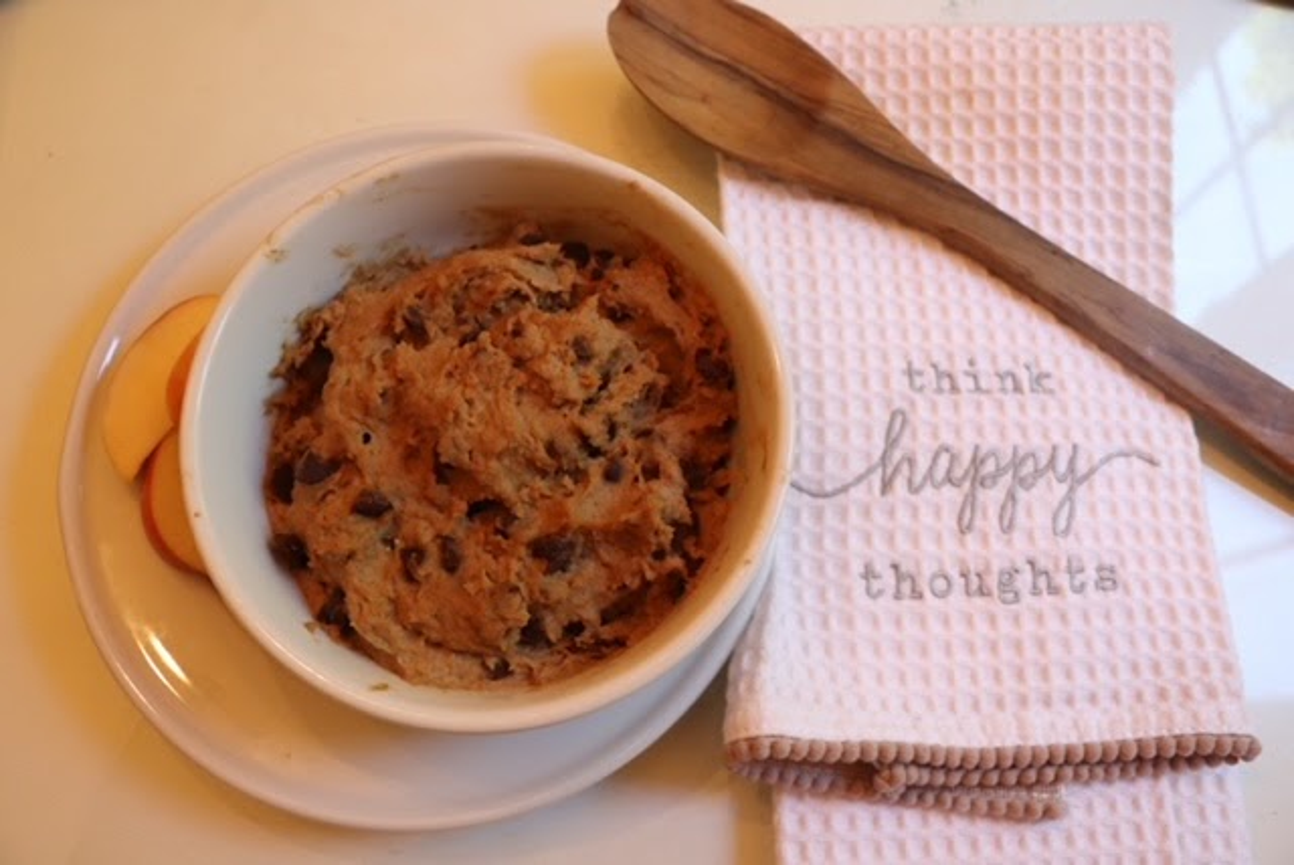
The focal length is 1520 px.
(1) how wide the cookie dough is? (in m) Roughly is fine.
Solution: 0.12 m.
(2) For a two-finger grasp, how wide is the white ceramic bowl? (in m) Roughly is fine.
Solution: 0.15 m.
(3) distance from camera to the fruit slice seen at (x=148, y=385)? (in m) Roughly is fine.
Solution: 0.41 m.
